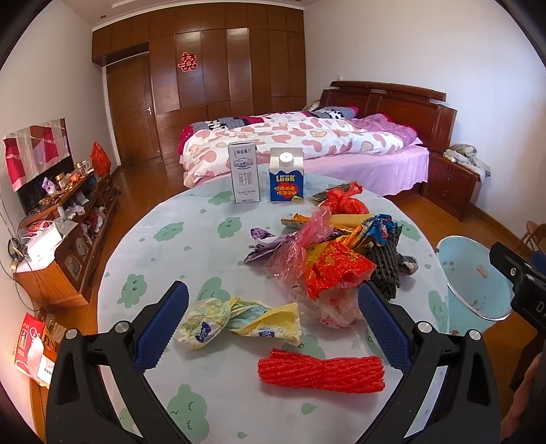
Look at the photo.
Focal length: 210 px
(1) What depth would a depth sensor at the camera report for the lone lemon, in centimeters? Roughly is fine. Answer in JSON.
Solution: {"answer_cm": null}
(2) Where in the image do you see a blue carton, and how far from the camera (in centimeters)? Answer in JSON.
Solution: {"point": [286, 179], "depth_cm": 43}
